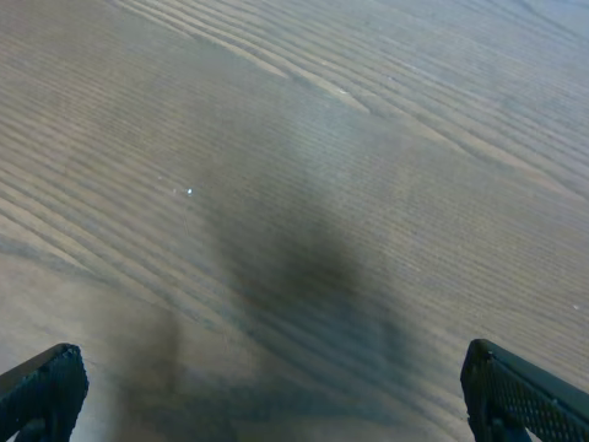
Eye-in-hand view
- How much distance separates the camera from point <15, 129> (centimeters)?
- 21.1 cm
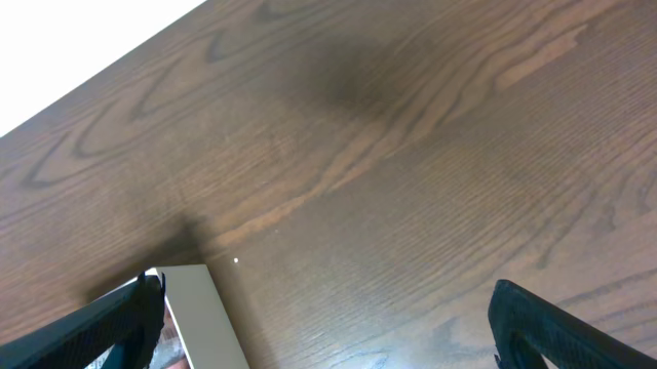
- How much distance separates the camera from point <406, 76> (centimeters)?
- 40.0 cm
